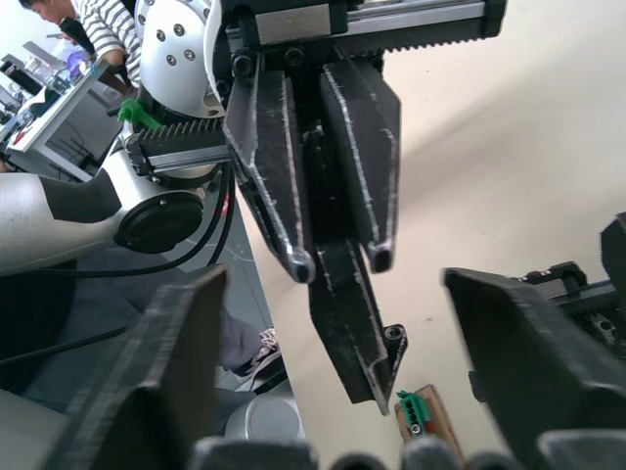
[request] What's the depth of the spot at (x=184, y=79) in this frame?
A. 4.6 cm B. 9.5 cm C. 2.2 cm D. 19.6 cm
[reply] D.
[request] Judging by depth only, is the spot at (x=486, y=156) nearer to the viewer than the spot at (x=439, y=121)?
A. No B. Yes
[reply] B.
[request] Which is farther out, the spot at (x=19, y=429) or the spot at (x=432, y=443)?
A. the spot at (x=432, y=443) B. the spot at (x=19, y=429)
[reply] B.
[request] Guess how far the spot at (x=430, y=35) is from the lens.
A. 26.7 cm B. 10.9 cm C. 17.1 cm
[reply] B.
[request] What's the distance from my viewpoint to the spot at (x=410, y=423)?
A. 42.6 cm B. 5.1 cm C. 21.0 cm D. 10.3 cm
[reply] C.
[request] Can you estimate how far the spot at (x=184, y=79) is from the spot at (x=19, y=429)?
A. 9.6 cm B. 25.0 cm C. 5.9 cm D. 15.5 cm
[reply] B.
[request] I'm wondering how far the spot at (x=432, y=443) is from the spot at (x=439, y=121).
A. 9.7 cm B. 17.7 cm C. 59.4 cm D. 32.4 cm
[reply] D.
